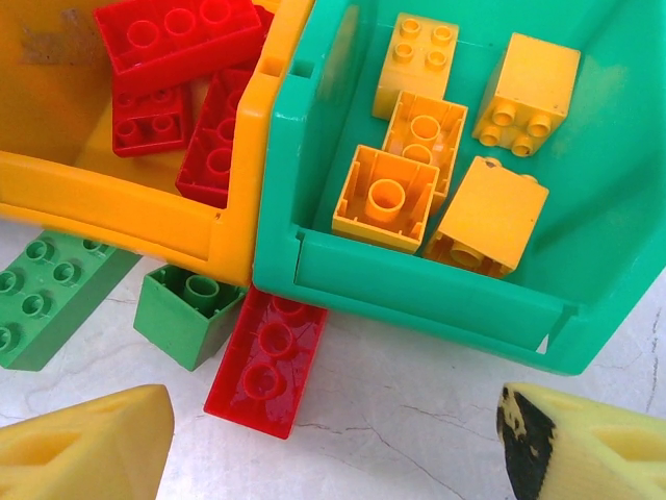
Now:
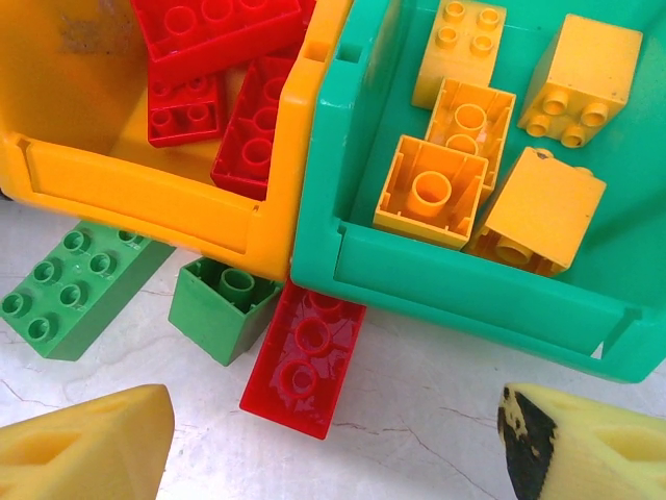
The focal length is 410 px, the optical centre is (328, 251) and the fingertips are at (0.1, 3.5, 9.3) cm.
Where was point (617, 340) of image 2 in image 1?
[557, 335]
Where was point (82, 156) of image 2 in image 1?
[45, 166]
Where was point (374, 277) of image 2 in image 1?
[332, 281]
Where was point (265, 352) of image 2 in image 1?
[229, 356]
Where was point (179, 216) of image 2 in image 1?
[143, 224]
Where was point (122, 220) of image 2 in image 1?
[86, 229]
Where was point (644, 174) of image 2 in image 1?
[581, 181]
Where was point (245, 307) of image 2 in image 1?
[208, 313]
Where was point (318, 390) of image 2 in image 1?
[282, 392]
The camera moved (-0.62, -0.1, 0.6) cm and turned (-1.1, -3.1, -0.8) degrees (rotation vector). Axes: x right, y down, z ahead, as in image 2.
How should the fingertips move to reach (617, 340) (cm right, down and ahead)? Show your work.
Match in image 1: (557, 335)
Lens distortion: small
With the camera's turn undone = (557, 335) rotated by (1.1, 3.1, 0.8) degrees = (585, 333)
Disparity in x = 585 - 617 = -32 px
Pixels from centre = 585 - 328 = 257 px
Depth = (focal length * move right - pixels from centre * move ahead) / disparity = (410 * (-0.62) - 257 * 0.6) / (-32) = (-254.2 - 154.2) / (-32) = -408.4 / (-32) = 12.8 cm
Right of the camera ≈ 9.2 cm
Down from the camera ≈ 2.8 cm
From the fingertips = (right, down, depth) - fingertips = (9.2, 2.8, 12.8) - (0.1, 3.5, 9.3) = (9.1, -0.7, 3.5) cm
Is that point where the fingertips would close? no
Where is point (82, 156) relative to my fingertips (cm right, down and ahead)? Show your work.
Match in image 1: (45, 166)
Lens distortion: small
With the camera's turn undone = (45, 166) rotated by (1.1, 3.1, 0.8) degrees = (77, 157)
Disparity in x = 77 - 82 = -5 px, too small to triangulate
Depth ≈ 14.8 cm
Right of the camera = (x - centre x) * depth / focal length = (82 - 328) * 14.8 / 410 = -8.9 cm
Down from the camera = (y - centre y) * depth / focal length = (156 - 251) * 14.8 / 410 = -3.4 cm
From the fingertips = (right, down, depth) - fingertips = (-8.9, -3.4, 14.8) - (0.1, 3.5, 9.3) = (-9.0, -6.9, 5.5) cm
Is that point where the fingertips would close? no
